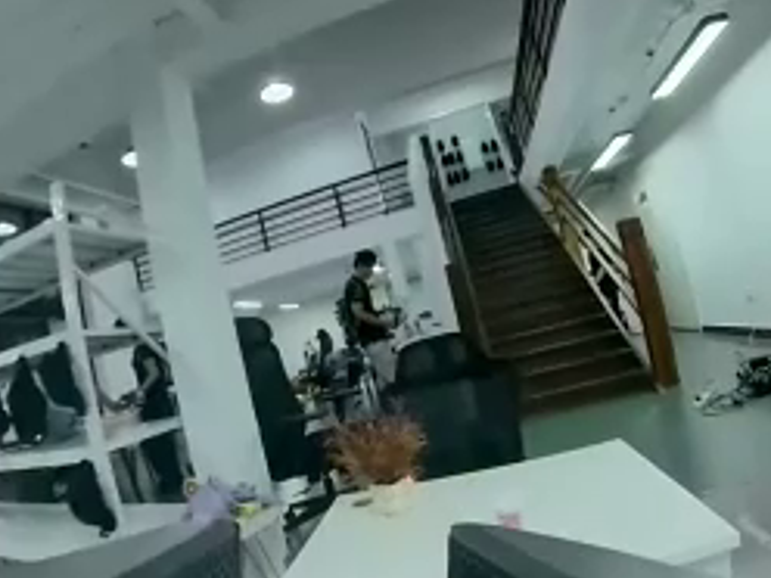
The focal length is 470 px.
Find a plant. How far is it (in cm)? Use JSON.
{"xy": [377, 452], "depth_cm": 100.8}
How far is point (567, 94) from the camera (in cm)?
356.6
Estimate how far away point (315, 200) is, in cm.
751.3
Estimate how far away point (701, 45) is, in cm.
237.5
